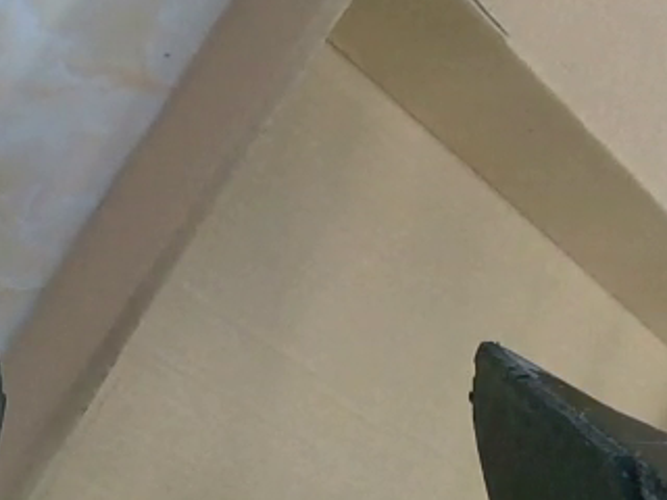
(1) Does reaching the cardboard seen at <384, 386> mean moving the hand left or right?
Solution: right
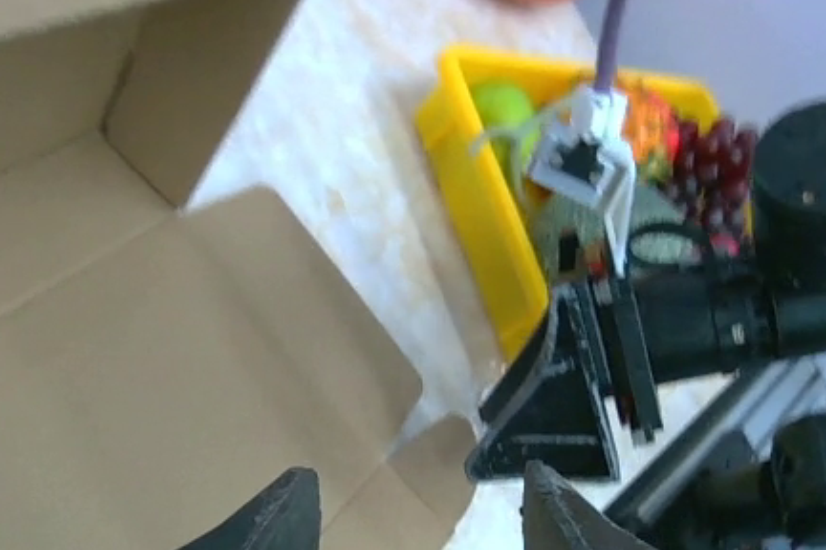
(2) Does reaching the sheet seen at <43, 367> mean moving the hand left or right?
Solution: left
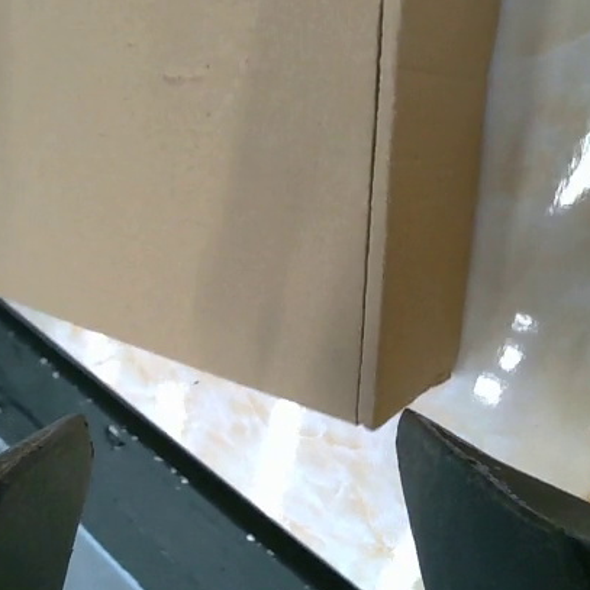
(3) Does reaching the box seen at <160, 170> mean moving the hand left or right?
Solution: left
